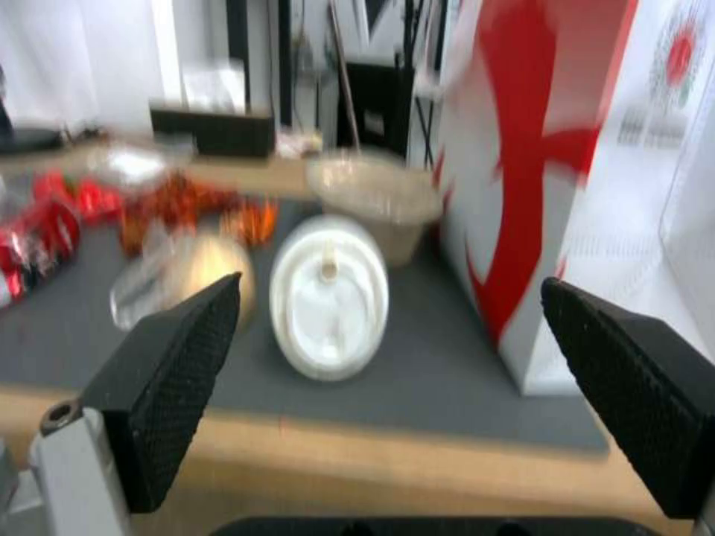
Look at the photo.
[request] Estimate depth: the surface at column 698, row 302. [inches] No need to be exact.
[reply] It's about 10 in away.
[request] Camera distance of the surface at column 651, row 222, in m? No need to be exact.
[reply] Its depth is about 0.24 m.
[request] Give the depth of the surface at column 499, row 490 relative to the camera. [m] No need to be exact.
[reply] It's 0.22 m away.
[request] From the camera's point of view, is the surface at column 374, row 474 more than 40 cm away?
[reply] No
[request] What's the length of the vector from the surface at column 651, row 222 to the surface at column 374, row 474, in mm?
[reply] 220 mm or so.
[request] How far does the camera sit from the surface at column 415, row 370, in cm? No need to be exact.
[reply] Depth: 30 cm.
